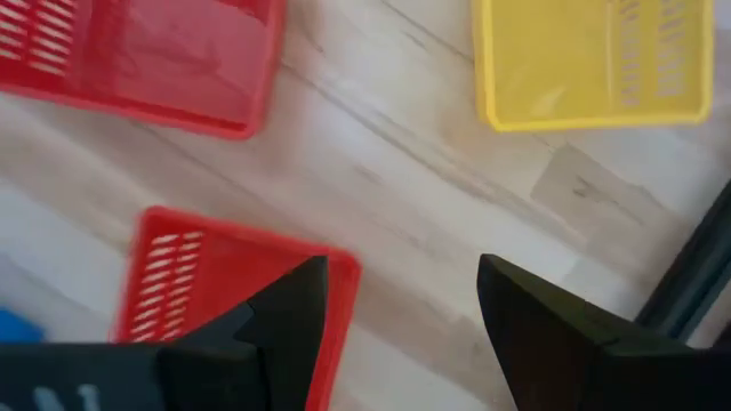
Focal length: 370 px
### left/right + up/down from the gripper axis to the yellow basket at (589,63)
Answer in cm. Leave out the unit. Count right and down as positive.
[13.1, -6.0]

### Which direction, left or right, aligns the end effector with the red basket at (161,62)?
left

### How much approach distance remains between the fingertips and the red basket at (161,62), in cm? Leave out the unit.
15.3

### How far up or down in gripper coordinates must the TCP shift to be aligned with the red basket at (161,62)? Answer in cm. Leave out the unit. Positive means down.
-6.0

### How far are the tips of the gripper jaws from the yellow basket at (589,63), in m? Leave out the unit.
0.213

